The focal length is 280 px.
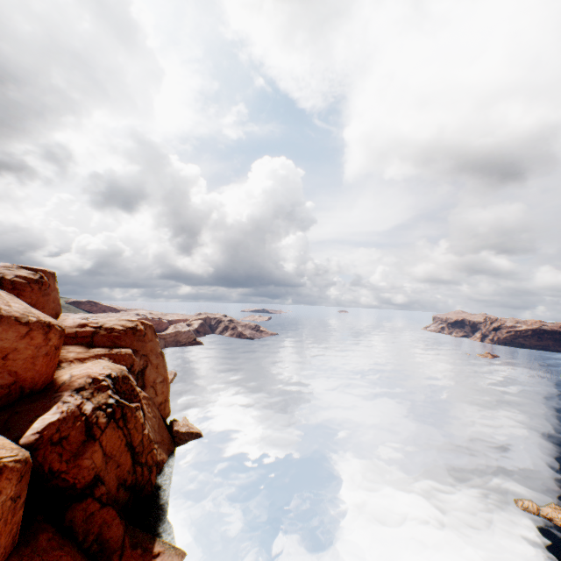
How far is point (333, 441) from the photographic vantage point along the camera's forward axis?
49.7 metres

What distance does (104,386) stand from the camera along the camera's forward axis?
32188 mm

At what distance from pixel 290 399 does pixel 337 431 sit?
17342mm

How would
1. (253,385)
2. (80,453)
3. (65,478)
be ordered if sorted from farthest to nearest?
(253,385)
(80,453)
(65,478)

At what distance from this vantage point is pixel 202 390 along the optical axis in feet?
237

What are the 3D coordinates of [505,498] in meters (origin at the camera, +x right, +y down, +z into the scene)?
(29.61, 28.68, 36.94)

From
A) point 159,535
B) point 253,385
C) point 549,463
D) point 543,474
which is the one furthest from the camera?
point 253,385

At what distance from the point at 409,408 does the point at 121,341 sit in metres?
63.3

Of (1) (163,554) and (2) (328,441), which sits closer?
(1) (163,554)

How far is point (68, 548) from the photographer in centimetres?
2275

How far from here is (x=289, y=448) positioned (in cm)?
4700

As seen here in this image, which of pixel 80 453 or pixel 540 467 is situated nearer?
pixel 80 453

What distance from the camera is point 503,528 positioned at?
105 ft

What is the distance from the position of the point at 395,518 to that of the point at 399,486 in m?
6.18

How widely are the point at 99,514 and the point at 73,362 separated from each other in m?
23.1

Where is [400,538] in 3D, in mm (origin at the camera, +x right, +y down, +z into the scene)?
(12924, 27883, 30297)

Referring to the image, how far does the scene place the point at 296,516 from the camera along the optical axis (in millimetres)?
32812

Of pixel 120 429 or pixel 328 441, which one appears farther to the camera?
pixel 328 441

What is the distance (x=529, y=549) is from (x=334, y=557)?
68.8ft

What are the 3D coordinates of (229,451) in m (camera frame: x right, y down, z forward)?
(-8.29, 27.70, 45.34)

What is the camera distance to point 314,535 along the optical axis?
30375mm

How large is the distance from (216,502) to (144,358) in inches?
1128

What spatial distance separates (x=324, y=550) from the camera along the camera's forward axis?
93.6ft
